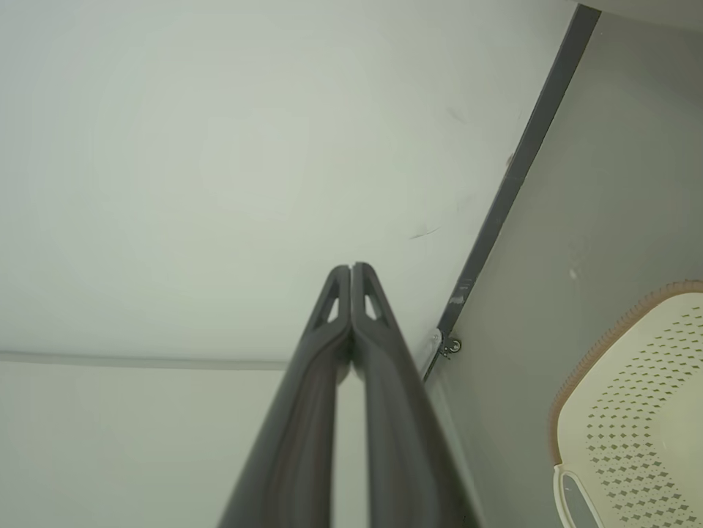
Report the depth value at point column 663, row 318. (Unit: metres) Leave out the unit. 0.339
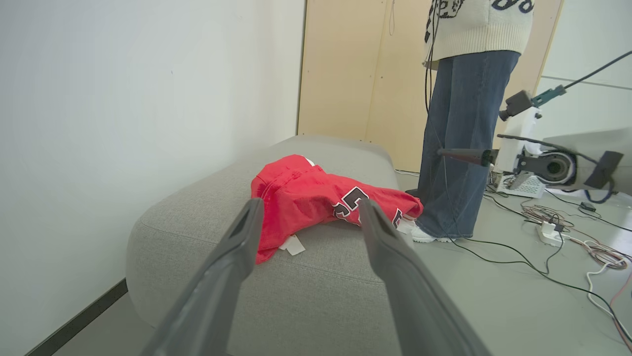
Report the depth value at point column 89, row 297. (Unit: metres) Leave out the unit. 0.561
